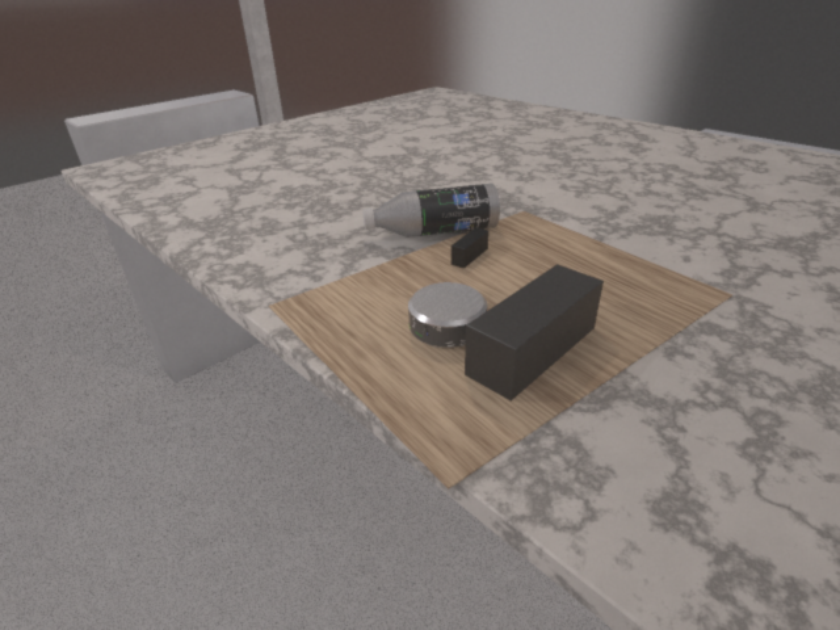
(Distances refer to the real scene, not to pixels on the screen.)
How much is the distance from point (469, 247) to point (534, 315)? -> around 22 cm
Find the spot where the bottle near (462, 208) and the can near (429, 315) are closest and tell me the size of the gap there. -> around 17 cm
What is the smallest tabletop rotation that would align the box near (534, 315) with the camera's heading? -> around 45°
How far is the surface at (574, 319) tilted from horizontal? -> around 90°
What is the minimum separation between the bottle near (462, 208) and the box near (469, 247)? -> around 3 cm
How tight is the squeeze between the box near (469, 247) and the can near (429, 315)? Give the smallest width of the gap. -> around 9 cm
